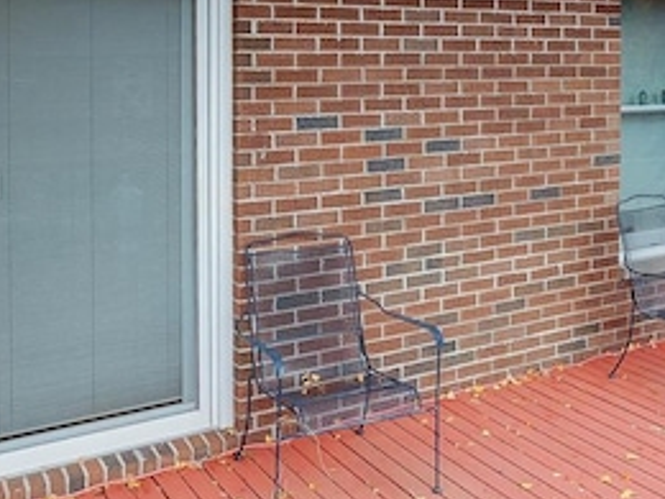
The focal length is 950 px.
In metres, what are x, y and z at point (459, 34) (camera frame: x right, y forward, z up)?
(0.59, 4.37, 1.00)

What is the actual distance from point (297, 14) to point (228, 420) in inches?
67.2

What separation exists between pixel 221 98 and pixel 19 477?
1.60 m

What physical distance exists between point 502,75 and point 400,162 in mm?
735

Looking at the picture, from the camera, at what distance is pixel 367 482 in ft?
12.1

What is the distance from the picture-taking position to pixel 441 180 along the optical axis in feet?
14.5

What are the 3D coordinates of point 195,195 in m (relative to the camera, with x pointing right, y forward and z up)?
(-0.55, 3.86, 0.22)

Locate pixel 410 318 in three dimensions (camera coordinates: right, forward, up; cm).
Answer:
(35, 429, -30)

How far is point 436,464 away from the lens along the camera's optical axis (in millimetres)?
3700

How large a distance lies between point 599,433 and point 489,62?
5.79 ft

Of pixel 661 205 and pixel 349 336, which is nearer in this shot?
pixel 349 336

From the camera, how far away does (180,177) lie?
3.83m

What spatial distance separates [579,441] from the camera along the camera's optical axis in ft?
13.3

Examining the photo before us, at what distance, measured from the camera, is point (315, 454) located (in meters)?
3.96

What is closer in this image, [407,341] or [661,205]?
[407,341]

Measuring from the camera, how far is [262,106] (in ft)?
12.6

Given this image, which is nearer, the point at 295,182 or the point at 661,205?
the point at 295,182

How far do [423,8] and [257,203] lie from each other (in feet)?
3.95

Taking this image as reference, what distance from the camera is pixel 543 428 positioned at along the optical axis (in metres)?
4.21

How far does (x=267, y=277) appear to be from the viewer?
12.8 feet

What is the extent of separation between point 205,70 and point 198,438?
148 centimetres
